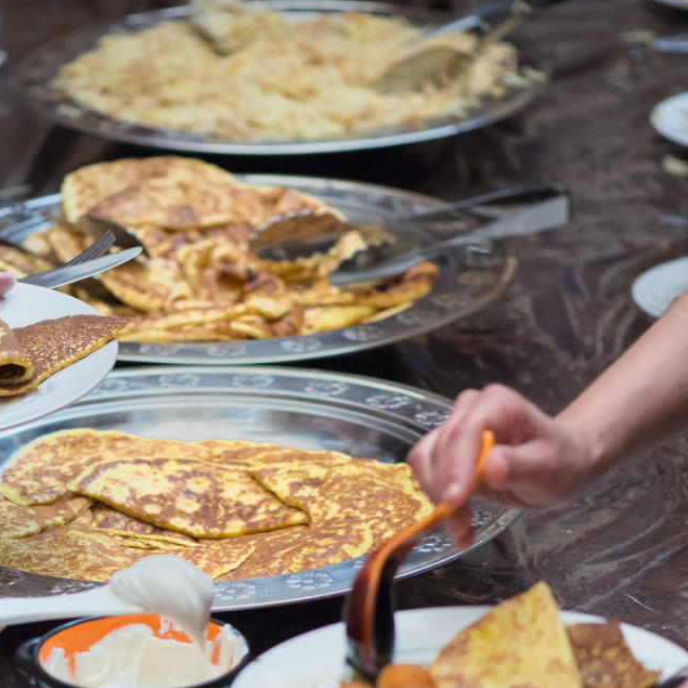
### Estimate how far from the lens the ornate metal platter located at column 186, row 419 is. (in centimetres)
It's about 165.7 cm away.

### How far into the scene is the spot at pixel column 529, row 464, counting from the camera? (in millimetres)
I'd say 1283 mm.

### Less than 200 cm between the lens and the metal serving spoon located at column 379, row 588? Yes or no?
yes

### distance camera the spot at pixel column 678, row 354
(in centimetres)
The camera is 134.6 cm from the spot at pixel column 678, row 354.

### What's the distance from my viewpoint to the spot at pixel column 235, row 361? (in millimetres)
Maybe 1681 mm.

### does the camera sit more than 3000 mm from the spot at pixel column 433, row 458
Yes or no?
no

